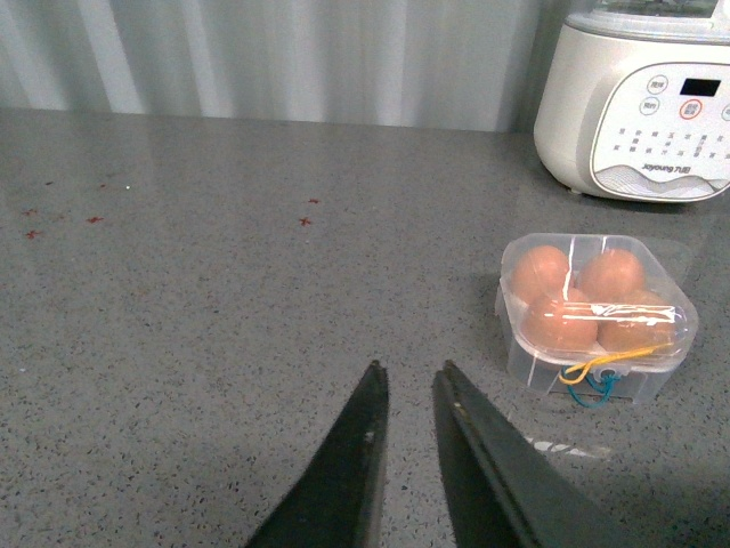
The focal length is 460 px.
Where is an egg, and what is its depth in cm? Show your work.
Location: (541, 273)
Opposite edges: (510, 283), (568, 262)
Span in pixels = √((568 − 510)² + (283 − 262)²) = 62 px
Actual span ≈ 4.0 cm
Distance = focal length × actual span ÷ span in pixels = 460 × 4.0 ÷ 62 = 29.7 cm
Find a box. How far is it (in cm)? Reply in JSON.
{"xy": [582, 297], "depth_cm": 26.5}
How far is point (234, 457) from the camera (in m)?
0.240
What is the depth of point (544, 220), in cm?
47.7
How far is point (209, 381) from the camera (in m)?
0.282
